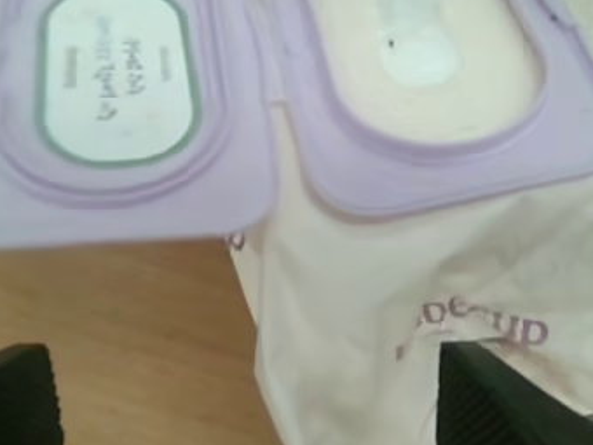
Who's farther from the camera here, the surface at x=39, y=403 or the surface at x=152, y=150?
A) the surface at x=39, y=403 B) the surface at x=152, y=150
B) the surface at x=152, y=150

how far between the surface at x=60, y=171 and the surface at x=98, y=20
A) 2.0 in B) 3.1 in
A) 2.0 in

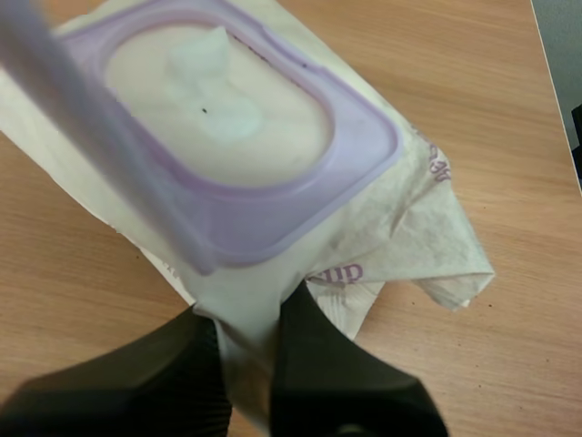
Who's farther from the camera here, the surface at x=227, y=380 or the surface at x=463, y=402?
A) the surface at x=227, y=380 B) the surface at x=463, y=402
B) the surface at x=463, y=402

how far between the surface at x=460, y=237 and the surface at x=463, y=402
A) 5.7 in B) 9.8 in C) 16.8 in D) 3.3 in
D) 3.3 in

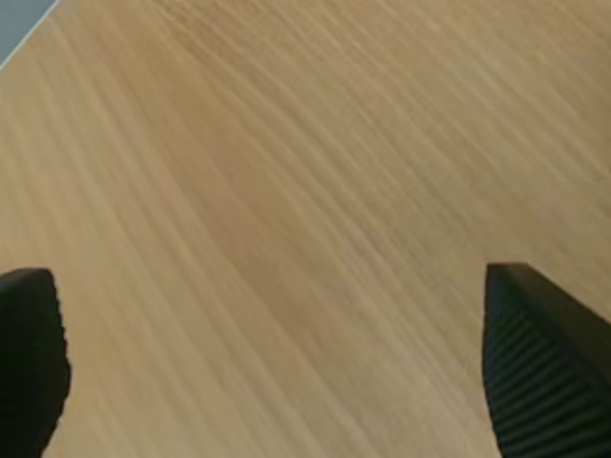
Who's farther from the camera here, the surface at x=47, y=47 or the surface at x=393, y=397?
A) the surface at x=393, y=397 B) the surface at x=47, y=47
B) the surface at x=47, y=47

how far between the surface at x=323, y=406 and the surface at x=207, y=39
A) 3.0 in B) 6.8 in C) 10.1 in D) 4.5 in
D) 4.5 in

